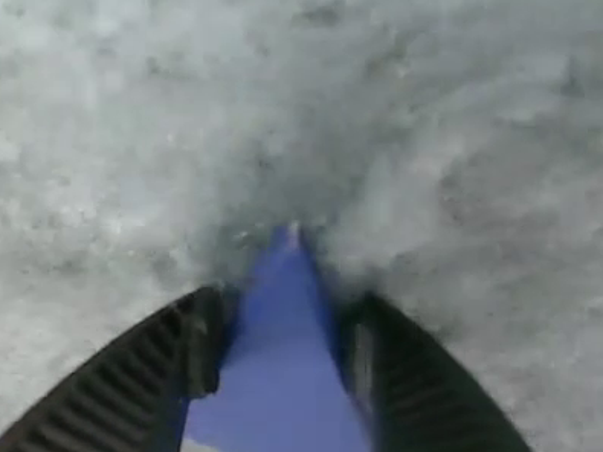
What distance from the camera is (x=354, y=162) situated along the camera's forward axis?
0.106 metres

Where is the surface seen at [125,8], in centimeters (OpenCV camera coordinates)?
(-2.4, -3.0, 9.2)

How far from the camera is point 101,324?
12.7 cm

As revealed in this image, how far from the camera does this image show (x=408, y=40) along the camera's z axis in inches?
3.71

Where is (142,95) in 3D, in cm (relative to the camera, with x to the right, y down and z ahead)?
(-2.3, -1.9, 9.9)

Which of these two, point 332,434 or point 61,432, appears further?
point 332,434

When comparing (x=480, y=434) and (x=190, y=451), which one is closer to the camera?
(x=480, y=434)

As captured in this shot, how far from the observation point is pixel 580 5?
91 mm

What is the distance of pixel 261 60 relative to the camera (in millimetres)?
96

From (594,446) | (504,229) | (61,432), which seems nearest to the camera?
(61,432)

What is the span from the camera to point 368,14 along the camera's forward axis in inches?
3.64

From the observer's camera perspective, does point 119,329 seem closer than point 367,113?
No

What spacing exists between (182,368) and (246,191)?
0.029 m

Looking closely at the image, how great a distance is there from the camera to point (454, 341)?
125mm

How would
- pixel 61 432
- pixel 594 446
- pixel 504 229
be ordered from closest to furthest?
pixel 61 432, pixel 504 229, pixel 594 446

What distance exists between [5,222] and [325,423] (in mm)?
67

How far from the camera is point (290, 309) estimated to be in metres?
0.116

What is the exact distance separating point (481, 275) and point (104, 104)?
0.066 metres

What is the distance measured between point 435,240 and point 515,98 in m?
0.026

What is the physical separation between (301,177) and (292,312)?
0.078ft

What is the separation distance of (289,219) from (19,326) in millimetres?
57

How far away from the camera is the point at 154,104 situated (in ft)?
0.328

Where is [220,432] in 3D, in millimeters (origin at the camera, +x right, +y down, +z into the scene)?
(-16, 40, 135)
